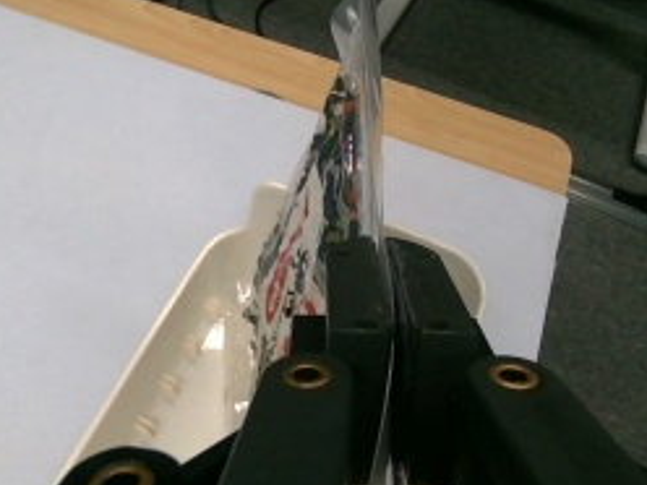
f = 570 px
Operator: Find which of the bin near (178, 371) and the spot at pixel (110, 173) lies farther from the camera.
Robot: I think the spot at pixel (110, 173).
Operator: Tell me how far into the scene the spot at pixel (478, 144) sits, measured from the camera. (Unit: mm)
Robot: Somewhere near 456 millimetres.
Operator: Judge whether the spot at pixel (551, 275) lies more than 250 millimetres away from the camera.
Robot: Yes
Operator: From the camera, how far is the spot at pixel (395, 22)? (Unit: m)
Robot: Close to 1.526 metres.
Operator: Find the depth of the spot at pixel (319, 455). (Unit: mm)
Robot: The camera is 58 millimetres from the spot at pixel (319, 455).
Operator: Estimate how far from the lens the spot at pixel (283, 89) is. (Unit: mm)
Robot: Depth: 472 millimetres.
